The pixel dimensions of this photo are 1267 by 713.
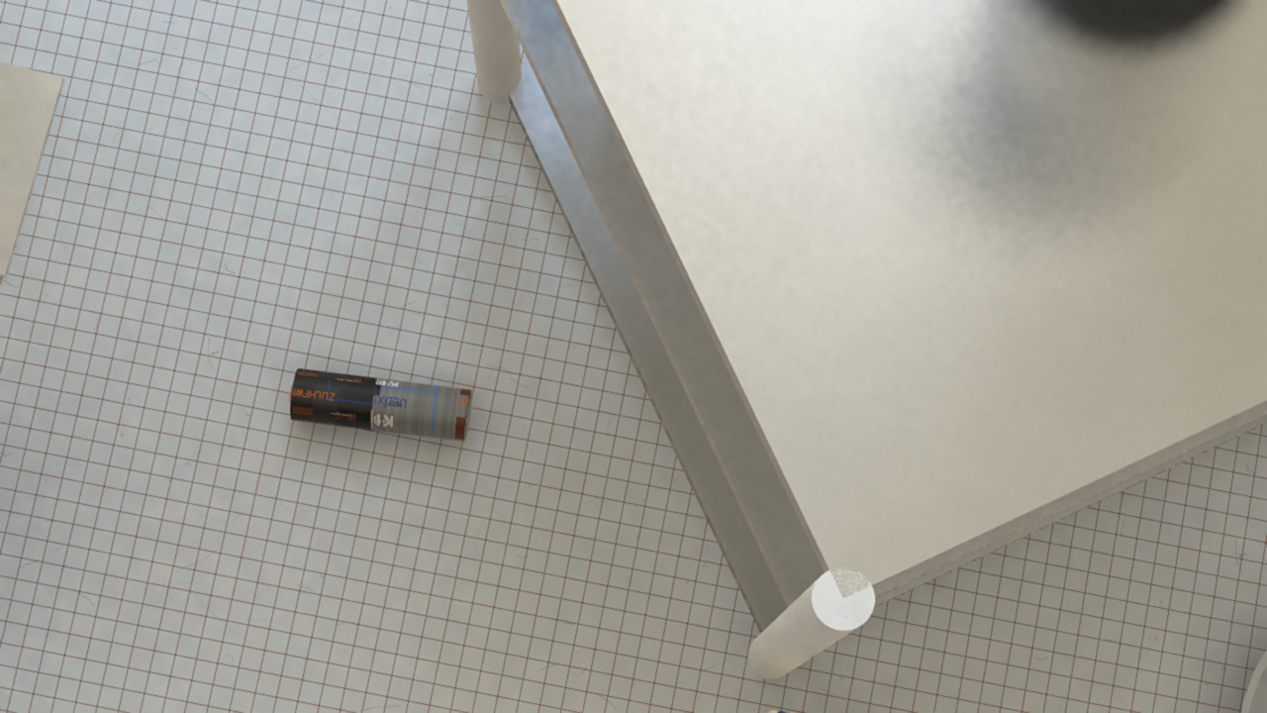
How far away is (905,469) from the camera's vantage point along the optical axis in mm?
752

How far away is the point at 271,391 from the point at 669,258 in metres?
0.214

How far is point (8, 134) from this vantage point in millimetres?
1046

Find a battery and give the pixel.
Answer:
[380, 404]

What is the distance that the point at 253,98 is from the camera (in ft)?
3.459

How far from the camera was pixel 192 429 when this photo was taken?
3.379 ft

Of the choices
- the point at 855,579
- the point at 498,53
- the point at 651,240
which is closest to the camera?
the point at 855,579

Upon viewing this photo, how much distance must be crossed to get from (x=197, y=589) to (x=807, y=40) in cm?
38.2

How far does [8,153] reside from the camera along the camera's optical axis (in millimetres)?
1044

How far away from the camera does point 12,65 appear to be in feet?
3.448

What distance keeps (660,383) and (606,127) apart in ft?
0.498

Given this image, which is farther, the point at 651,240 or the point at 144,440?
the point at 144,440

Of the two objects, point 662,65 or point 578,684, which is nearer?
point 662,65

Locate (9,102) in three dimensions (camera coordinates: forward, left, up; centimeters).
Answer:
(104.8, 25.5, 10.4)

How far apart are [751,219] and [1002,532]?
0.181 m

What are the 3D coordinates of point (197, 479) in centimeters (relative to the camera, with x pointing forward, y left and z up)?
(102.6, 17.4, -4.9)

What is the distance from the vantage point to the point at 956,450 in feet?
2.473

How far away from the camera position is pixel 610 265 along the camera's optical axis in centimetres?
103.2
